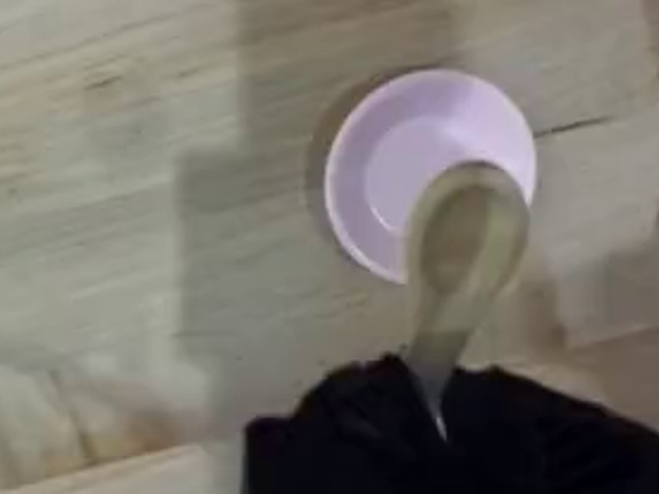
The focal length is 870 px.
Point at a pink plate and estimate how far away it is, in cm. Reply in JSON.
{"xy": [392, 156], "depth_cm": 32.3}
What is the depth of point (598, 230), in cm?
34.4
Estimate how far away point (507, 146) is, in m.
0.322
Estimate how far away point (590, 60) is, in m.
0.323
